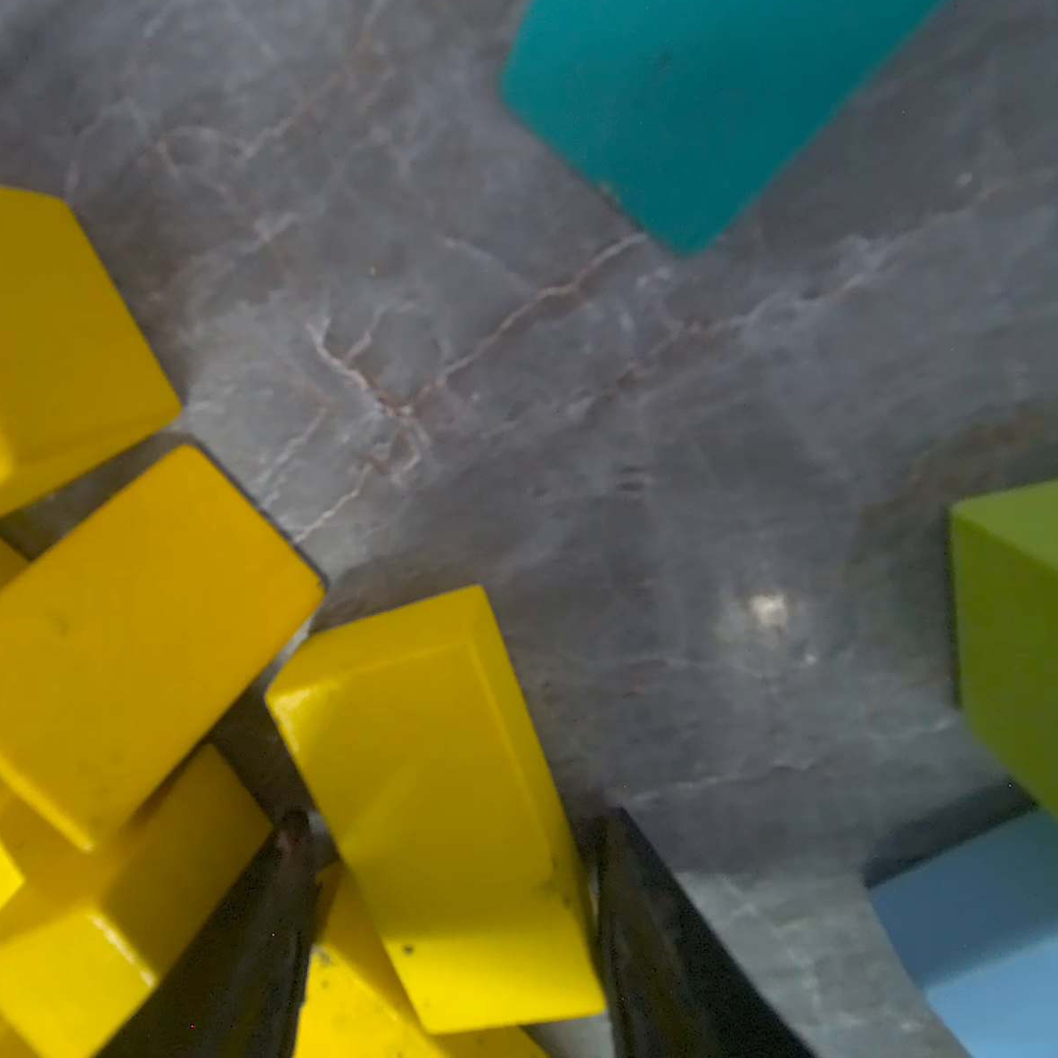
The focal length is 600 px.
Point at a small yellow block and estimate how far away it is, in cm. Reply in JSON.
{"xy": [91, 673], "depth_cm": 7.4}
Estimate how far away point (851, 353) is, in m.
0.071
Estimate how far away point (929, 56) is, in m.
0.062
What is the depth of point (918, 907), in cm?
8.5
